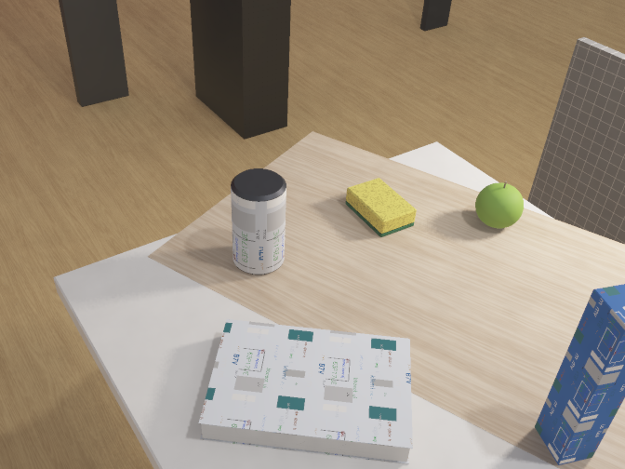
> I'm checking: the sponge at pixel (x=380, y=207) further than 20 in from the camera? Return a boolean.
true
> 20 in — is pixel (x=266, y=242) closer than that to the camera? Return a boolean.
false
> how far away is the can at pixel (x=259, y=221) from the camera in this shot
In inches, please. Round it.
31 in
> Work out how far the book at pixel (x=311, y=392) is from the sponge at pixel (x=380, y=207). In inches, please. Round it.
13 in
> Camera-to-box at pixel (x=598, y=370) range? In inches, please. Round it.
23 in
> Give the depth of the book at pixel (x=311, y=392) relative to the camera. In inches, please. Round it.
27 in
